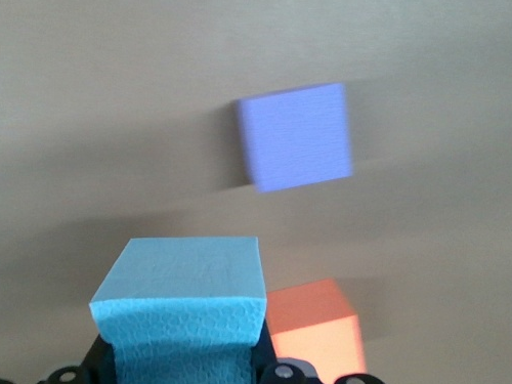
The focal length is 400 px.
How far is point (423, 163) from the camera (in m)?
0.316
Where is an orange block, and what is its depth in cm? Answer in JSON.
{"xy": [316, 332], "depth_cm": 29.3}
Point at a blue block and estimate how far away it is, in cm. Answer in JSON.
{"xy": [179, 306], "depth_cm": 12.8}
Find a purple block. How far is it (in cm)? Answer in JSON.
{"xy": [295, 136], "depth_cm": 24.9}
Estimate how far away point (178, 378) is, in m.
0.135
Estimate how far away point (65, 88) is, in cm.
29.3
